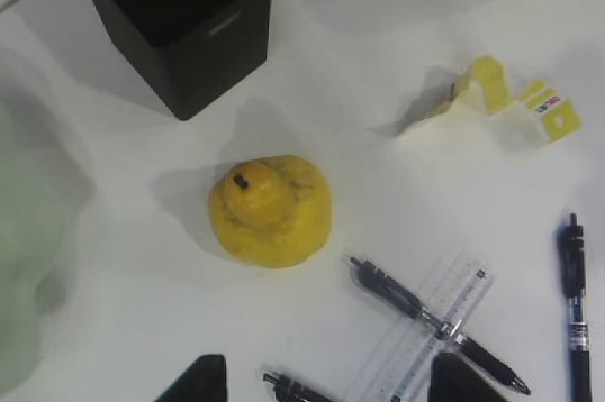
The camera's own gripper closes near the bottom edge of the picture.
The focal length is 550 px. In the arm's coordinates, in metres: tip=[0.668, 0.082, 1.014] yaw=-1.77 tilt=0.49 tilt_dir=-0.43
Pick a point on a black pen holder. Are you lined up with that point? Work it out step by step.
Black pen holder: pixel (191, 46)
Going straight down, the gripper lands at: (276, 337)
Offset right in the image ~ -0.048 m
Offset up in the image ~ 0.148 m
Image right, in the arm's axes = (cos(yaw), sin(yaw)) = (cos(-1.77), sin(-1.77)) = (-0.198, -0.980)
Image up, in the arm's axes = (-sin(yaw), cos(yaw)) = (0.980, -0.198)
Move = offset right * image right + offset up * image up = -0.048 * (-0.198, -0.980) + 0.148 * (0.980, -0.198) = (0.155, 0.018) m
Goal = tip + move = (0.668, 0.082) + (0.155, 0.018) = (0.823, 0.100) m
Distance to move = sqrt(0.155**2 + 0.018**2) = 0.156 m
Lined up (within 0.02 m)? 0.156 >= 0.02, so no
